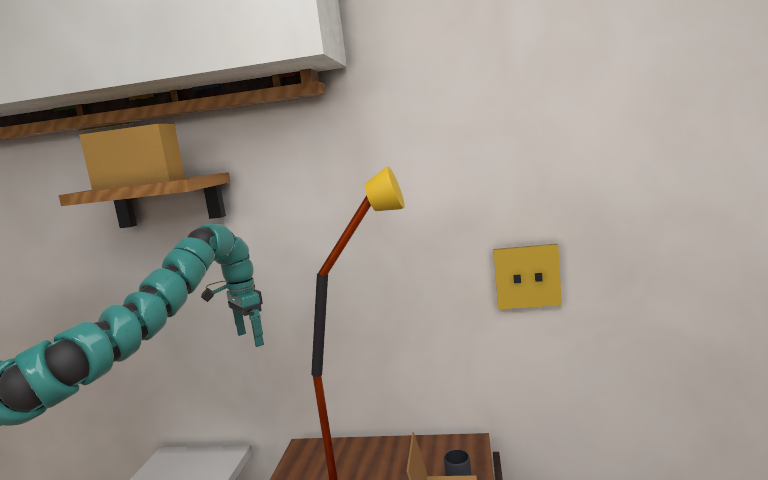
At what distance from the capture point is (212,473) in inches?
63.43

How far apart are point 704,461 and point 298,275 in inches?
53.01

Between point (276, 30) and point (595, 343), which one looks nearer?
point (276, 30)

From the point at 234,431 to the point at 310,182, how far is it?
2.955 ft

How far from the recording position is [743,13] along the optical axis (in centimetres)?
127.8

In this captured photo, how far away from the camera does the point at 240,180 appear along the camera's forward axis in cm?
155.4

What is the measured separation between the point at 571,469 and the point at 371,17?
1478 mm

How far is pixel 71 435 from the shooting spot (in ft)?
6.050

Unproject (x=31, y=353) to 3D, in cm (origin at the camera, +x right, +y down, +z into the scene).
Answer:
(-59.6, 19.2, 86.5)

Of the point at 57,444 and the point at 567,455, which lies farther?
the point at 57,444

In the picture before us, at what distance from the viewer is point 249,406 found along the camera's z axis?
1.715 m

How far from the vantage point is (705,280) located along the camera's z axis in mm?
1424

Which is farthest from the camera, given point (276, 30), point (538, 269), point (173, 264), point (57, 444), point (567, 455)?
point (57, 444)

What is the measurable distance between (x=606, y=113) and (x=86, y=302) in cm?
172.4

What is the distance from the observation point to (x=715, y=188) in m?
1.371

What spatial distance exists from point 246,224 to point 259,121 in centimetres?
31.6

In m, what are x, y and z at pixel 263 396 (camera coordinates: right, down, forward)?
(-0.400, 0.520, 1.699)

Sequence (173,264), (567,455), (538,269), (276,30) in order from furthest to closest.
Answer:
1. (567,455)
2. (538,269)
3. (276,30)
4. (173,264)

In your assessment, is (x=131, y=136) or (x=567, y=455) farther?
(x=567, y=455)

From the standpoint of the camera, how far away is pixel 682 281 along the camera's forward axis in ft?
4.701

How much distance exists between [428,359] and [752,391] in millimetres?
930

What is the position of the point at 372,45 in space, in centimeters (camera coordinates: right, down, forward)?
(-3.2, -53.9, 141.9)

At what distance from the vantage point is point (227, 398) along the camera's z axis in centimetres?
172.0
